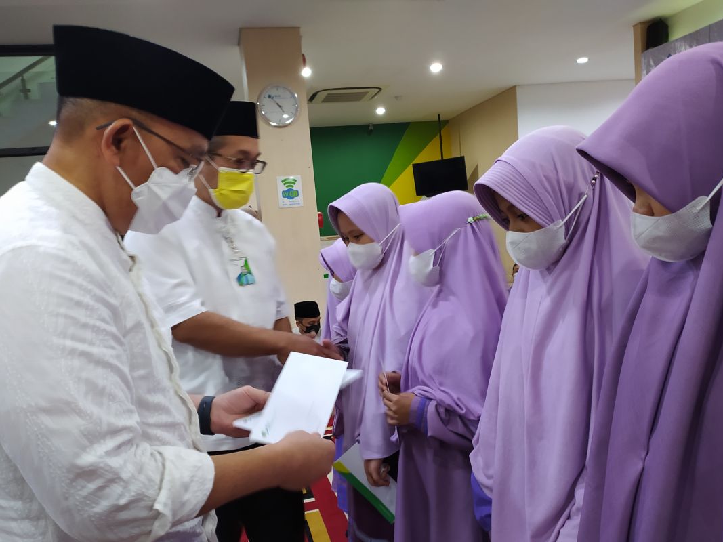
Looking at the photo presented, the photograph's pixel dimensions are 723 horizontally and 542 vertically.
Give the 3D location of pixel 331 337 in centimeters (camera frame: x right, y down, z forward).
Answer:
(-15, 33, 251)

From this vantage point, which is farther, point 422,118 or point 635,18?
point 422,118

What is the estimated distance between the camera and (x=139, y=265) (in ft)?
3.30

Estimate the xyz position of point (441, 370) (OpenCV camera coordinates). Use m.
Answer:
(0.26, 0.32, 1.60)

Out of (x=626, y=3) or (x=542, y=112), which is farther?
(x=542, y=112)

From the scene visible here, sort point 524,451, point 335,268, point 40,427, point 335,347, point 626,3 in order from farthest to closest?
point 626,3 → point 335,268 → point 335,347 → point 524,451 → point 40,427

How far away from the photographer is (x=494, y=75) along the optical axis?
6914 mm

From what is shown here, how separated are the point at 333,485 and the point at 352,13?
3768 millimetres

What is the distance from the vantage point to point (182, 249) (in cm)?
151

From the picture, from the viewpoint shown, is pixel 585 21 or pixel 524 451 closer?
pixel 524 451

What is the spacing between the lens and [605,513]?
38.1 inches

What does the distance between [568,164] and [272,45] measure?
12.8 ft

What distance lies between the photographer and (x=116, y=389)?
0.71m

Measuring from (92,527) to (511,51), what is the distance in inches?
250

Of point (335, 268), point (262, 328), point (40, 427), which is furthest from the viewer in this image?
point (335, 268)

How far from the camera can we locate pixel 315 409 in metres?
1.18

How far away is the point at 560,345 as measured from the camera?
120cm

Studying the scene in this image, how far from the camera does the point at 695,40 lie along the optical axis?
4740 millimetres

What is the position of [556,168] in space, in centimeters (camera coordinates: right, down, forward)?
(50, -27, 128)

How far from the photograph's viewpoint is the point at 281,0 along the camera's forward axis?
3.93 meters

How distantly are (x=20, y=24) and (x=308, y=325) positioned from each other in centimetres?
385

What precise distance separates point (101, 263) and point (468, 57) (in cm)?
599

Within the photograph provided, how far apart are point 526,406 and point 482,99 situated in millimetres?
8034
